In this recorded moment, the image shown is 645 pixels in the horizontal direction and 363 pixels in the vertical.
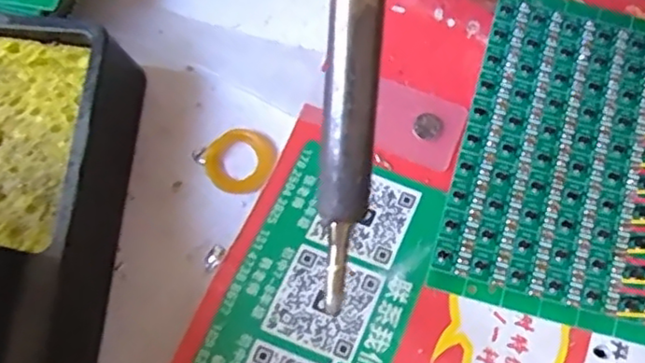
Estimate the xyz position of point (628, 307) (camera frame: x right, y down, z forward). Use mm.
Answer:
(79, 32, 151)

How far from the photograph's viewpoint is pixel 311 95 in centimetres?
18.3

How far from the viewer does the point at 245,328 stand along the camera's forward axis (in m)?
0.156

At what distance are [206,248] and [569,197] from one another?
0.099 metres

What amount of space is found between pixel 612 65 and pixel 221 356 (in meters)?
0.134

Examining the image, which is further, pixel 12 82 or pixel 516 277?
pixel 12 82

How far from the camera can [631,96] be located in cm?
17.1

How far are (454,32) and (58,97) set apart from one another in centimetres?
10.9

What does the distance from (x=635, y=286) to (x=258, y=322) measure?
97 mm

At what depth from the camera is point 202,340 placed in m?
0.156

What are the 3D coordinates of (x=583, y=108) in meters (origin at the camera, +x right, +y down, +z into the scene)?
(0.074, -0.021, 0.171)

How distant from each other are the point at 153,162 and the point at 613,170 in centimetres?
12.8

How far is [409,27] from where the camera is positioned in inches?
7.28

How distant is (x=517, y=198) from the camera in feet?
0.539

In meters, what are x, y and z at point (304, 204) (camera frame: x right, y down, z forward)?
(-0.004, 0.006, 0.171)

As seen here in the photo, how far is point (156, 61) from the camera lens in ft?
0.634

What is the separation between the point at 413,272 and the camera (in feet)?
0.523

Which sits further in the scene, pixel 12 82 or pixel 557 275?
pixel 12 82

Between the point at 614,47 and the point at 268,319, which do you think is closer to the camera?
the point at 268,319

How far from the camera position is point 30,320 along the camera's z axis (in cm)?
14.8
